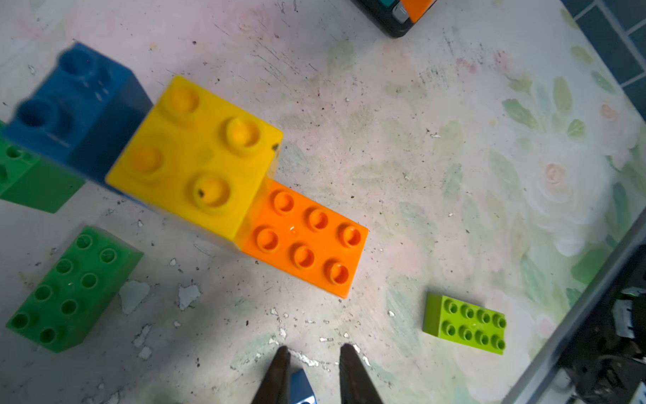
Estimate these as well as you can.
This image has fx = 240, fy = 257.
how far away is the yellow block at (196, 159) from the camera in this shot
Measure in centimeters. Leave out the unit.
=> 6.0
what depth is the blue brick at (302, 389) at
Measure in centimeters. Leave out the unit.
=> 15.0
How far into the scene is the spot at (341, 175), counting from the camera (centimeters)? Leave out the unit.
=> 21.6
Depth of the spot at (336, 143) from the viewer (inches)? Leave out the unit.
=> 8.8
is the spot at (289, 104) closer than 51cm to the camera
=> Yep.
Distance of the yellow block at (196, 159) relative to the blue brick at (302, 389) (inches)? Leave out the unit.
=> 6.1
